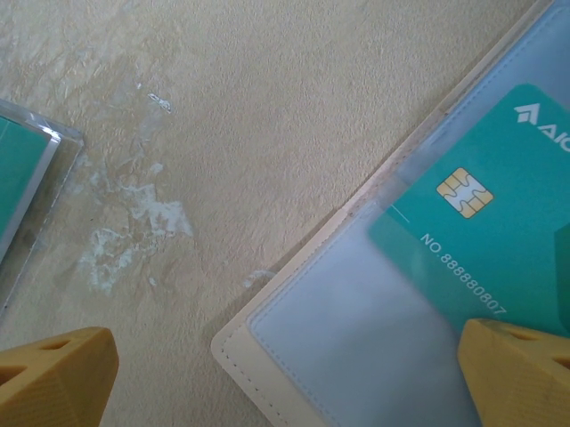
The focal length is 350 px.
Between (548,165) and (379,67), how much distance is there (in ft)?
0.19

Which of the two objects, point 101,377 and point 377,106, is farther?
point 377,106

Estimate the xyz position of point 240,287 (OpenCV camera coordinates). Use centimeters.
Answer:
(-1.3, 2.5, 11.2)

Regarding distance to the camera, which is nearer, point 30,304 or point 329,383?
point 329,383

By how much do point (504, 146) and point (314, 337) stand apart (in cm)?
7.3

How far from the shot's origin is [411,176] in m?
0.10

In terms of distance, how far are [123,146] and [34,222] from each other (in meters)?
0.04

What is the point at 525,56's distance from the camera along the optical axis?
0.10 metres

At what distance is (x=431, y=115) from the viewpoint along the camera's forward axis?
10.9 centimetres

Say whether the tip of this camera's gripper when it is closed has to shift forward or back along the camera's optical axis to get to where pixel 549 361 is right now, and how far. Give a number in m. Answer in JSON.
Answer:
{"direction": "back", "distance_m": 0.026}

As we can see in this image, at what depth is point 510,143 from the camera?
0.09 metres

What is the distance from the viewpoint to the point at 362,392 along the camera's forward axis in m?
0.10

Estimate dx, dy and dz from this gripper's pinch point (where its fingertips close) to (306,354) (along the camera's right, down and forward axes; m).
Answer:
(0.007, 0.008, 0.008)

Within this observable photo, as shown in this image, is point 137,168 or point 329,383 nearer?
point 329,383

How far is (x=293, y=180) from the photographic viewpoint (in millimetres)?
115

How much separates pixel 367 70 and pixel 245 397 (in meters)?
0.11

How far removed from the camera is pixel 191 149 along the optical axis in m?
0.12

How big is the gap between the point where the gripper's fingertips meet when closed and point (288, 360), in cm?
1.4

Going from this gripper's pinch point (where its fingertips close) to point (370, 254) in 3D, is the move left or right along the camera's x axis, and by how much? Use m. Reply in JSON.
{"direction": "right", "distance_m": 0.026}

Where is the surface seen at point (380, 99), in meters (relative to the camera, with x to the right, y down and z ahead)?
(0.033, -0.037, 0.114)

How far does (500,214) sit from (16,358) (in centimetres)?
11.7

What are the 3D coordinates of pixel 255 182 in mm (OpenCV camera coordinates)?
(-9, -10, 117)

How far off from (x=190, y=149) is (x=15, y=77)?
0.09 meters

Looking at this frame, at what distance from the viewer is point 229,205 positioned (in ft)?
0.39

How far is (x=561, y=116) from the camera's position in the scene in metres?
0.08
